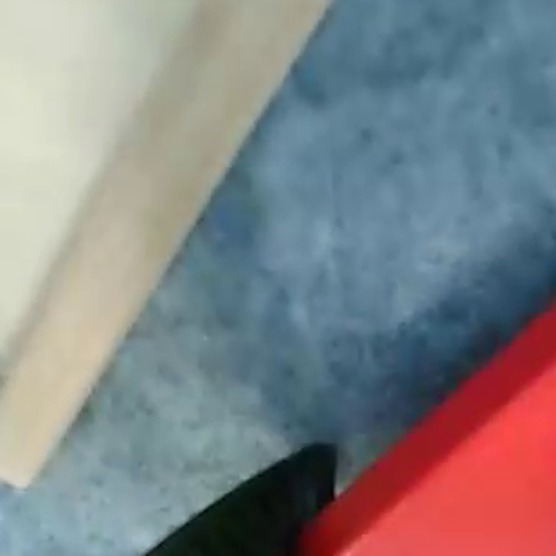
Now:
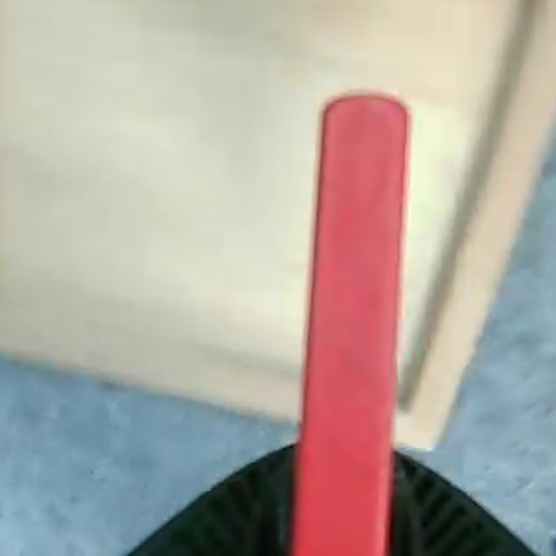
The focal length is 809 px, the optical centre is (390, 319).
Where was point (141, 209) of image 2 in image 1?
out of view
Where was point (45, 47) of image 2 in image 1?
out of view
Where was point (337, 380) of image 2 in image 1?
moved
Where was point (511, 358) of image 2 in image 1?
[224, 393]
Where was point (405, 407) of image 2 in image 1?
out of view
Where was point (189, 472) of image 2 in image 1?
out of view
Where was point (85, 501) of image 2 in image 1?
out of view
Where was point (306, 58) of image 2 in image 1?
out of view
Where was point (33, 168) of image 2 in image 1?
out of view
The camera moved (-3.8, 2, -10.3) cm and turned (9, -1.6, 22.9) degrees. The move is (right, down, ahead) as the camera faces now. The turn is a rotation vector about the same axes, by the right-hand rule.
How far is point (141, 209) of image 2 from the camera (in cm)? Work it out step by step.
Same point in image 1: out of view, so can't triangulate
Depth: about 17.7 cm
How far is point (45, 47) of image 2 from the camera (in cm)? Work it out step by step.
Same point in image 1: out of view, so can't triangulate
Depth: about 16.1 cm
